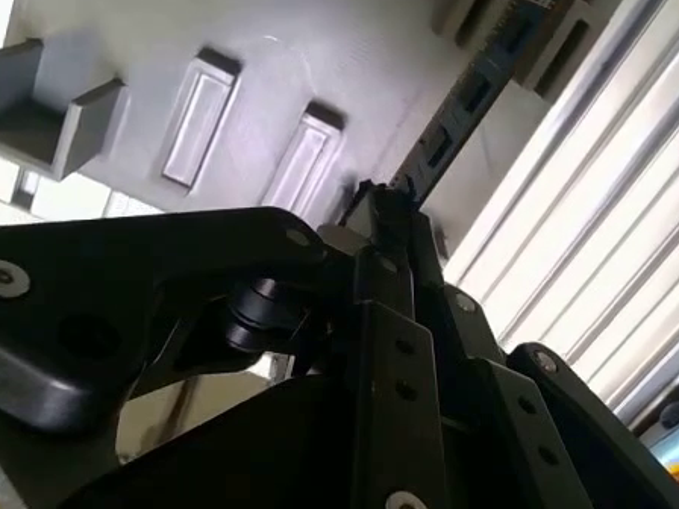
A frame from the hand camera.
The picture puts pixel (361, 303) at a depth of 100 mm.
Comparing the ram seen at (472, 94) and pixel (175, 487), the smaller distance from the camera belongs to pixel (175, 487).
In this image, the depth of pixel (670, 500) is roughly 86 mm.
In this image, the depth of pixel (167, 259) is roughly 87 mm.
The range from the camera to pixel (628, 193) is 267 mm.
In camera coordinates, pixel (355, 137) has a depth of 253 mm.
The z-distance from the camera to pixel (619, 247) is 280 mm.
